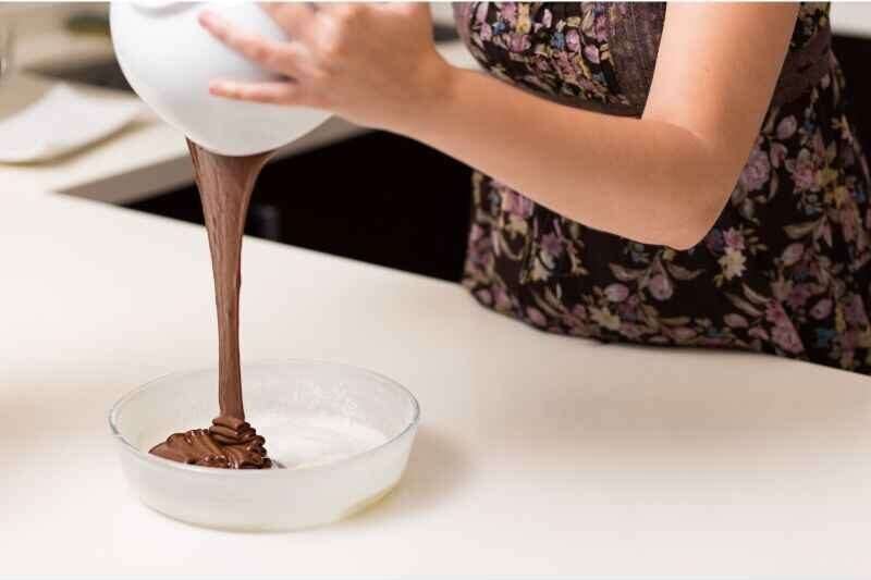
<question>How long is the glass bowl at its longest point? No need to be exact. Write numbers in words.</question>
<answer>Twenty-one centimetres.</answer>
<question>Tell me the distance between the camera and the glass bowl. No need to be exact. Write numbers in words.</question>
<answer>One hundred sixty-five centimetres.</answer>
